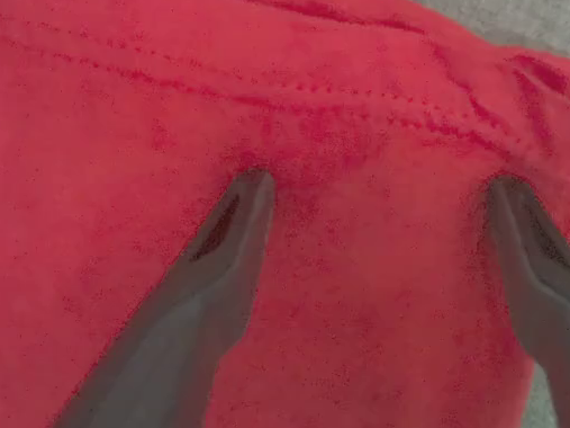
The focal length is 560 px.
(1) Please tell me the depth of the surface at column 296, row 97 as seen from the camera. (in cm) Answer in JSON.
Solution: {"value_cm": 11.3}
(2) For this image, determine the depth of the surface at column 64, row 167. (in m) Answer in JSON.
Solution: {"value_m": 0.127}
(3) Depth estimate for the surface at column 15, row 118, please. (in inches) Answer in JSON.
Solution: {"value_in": 5.0}
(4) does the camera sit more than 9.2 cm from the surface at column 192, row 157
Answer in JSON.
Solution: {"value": true}
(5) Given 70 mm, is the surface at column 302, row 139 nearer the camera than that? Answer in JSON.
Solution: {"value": false}
